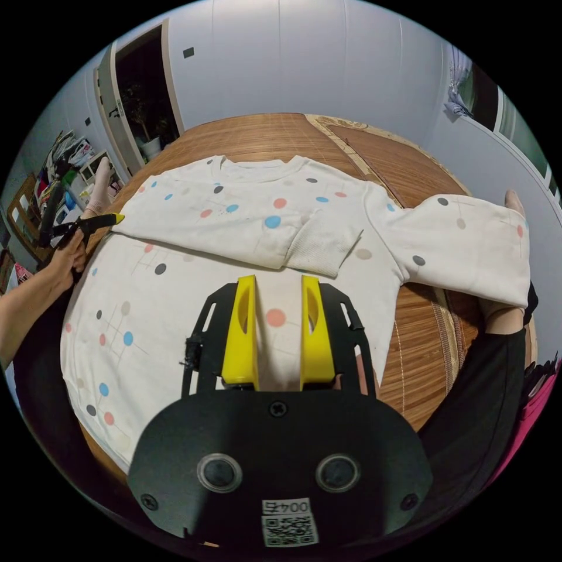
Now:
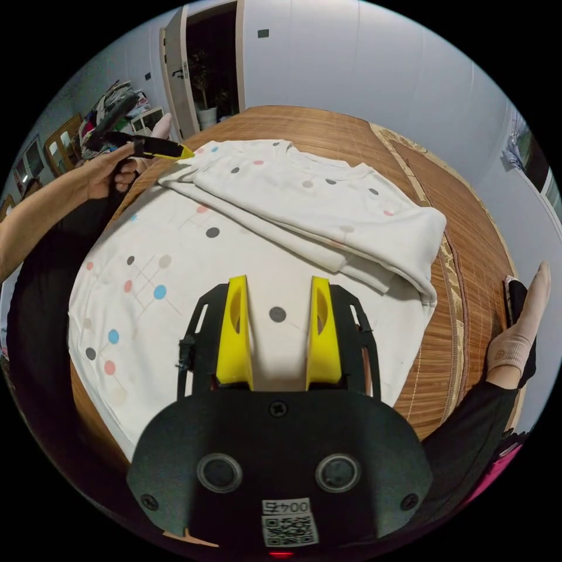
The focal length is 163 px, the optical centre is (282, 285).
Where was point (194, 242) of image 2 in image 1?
[146, 282]
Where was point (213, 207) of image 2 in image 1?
[159, 241]
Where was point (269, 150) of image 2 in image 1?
[204, 170]
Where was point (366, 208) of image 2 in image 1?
[306, 199]
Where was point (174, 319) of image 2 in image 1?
[145, 361]
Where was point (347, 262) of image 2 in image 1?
[291, 256]
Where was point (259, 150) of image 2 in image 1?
[194, 173]
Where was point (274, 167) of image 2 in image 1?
[209, 185]
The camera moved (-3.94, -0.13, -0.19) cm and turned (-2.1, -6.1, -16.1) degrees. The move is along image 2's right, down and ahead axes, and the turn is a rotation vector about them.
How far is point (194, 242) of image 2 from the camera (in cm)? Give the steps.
Match in image 1: (146, 282)
Lens distortion: too large to triangulate
Estimated depth ≈ 20.5 cm
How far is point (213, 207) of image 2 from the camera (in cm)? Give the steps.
Match in image 1: (159, 241)
Lens distortion: too large to triangulate
Estimated depth ≈ 23.3 cm
